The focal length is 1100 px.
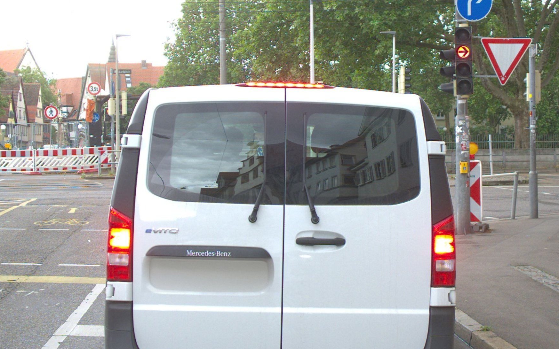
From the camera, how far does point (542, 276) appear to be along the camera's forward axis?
41.7 feet

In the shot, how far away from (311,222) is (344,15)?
3920 centimetres

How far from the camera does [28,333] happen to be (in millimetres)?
8990

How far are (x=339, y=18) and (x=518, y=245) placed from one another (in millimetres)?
29128

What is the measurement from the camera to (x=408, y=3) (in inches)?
1644

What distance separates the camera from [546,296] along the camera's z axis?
10840 millimetres

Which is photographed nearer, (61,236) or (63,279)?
(63,279)

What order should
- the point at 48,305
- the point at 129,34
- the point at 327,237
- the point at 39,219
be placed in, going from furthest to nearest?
the point at 129,34, the point at 39,219, the point at 48,305, the point at 327,237

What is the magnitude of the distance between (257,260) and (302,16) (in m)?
44.5

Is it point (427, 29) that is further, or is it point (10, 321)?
point (427, 29)

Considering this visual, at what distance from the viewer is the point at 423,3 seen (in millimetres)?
43505

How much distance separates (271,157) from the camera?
5.40 metres

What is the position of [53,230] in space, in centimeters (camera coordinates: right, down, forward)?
(-368, 92, 1784)

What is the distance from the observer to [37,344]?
27.9ft

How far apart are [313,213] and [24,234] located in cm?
1243

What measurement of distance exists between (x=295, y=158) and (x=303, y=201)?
0.22m

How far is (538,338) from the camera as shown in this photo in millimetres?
8570

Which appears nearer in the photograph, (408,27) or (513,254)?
(513,254)

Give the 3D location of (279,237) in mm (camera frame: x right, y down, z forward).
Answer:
(-1, 315, 5453)

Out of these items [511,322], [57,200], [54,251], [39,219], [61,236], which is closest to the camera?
[511,322]

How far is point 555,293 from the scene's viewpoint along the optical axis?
1124 cm

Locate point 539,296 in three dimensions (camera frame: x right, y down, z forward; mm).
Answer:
(2572, 1202, 10898)

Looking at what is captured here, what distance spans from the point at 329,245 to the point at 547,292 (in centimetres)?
633
